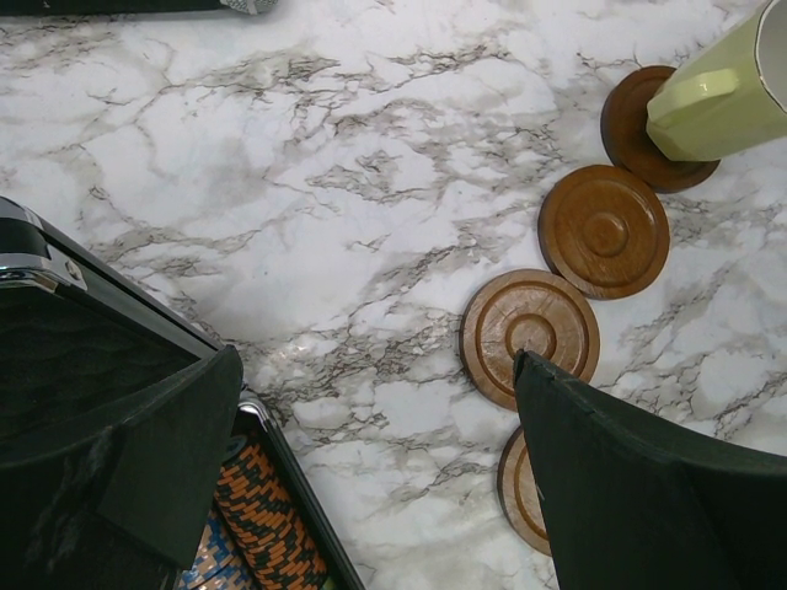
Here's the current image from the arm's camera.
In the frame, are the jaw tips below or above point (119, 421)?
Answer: In the frame, the jaw tips are above point (119, 421).
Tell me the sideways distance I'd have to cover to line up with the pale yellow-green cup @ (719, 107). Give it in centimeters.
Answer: 21.7 centimeters right, roughly.
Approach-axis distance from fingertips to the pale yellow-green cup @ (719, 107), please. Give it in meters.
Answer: Around 0.215 meters to go.
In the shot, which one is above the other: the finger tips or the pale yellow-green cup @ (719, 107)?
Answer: In the shot, the pale yellow-green cup @ (719, 107) is above the finger tips.
